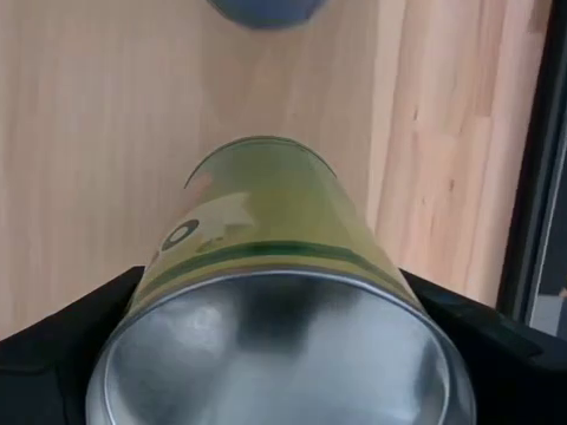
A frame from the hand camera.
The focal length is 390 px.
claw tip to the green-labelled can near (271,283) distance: 1.8 inches
